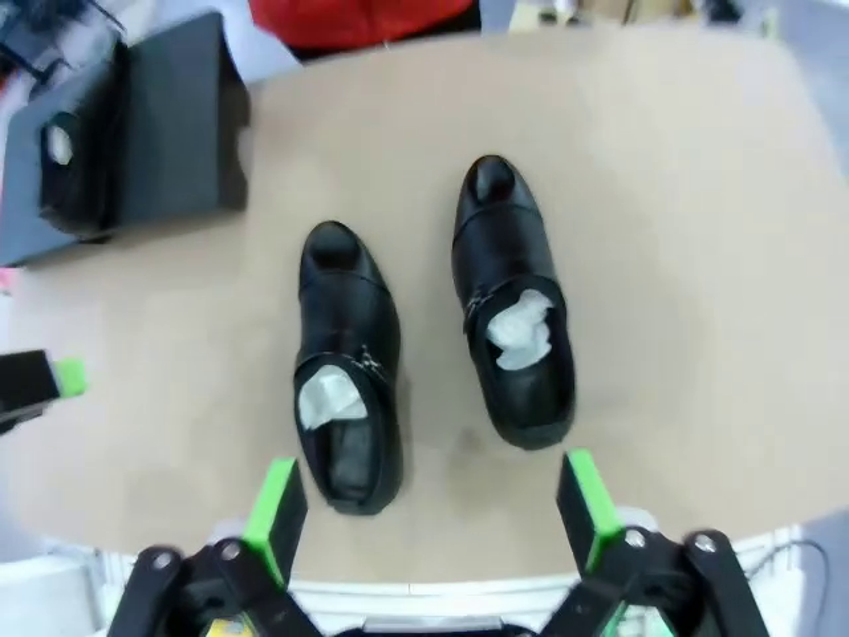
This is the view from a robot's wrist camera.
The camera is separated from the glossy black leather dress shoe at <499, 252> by 38.3 cm.
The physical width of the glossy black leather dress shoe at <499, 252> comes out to 7.8 cm.
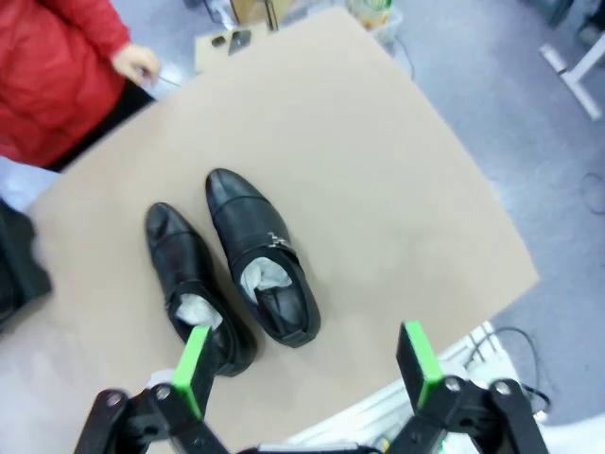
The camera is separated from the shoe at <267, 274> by 41.6 cm.
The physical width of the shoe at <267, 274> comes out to 7.8 cm.
